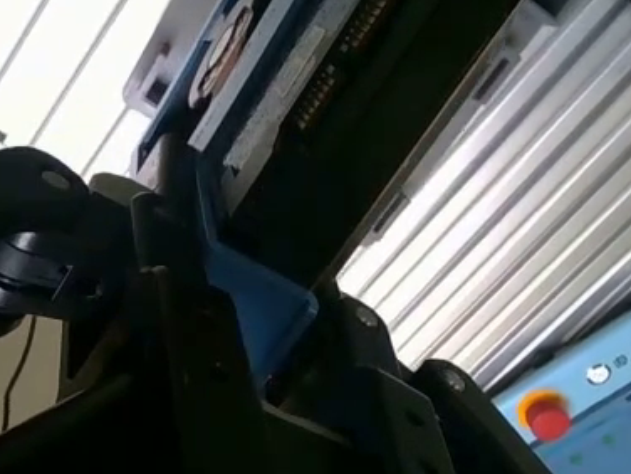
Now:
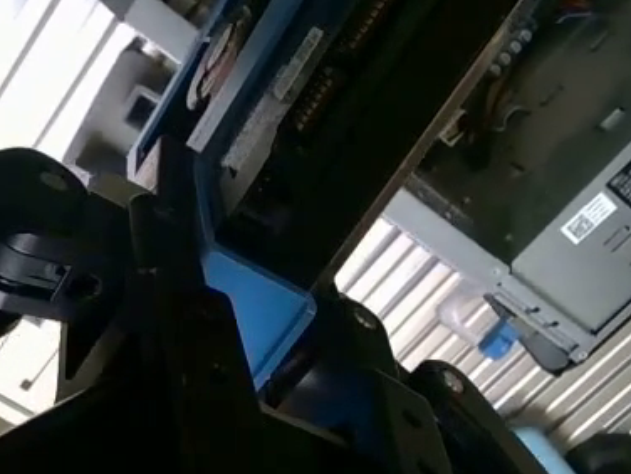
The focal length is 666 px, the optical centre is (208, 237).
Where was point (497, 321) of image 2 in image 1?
out of view
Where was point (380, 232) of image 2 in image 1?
[586, 24]
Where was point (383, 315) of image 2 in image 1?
[578, 133]
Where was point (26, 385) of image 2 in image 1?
hidden
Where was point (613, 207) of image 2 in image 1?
out of view
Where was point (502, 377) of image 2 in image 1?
out of view
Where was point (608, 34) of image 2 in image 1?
out of view
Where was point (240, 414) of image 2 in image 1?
on the gripper
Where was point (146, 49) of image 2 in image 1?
out of view
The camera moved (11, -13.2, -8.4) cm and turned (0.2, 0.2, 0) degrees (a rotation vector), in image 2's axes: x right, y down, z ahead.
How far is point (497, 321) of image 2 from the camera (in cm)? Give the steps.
Same point in image 1: out of view, so can't triangulate
Depth: about 35.9 cm
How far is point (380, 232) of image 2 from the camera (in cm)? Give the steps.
Same point in image 1: (586, 24)
Lens distortion: small
With the camera's turn undone = (586, 24) rotated by (-0.2, -0.2, 0) degrees = (583, 27)
Shift in y = 27 - 232 = -205 px
Pixels from centre = 27 - 237 = -210 px
Depth = (focal length * move down - pixels from centre * move ahead) / shift = (666 * (-13.2) - (-210) * (-8.4)) / (-205) = (-8791.2 - 1764) / (-205) = -10555.2 / (-205) = 51.5 cm
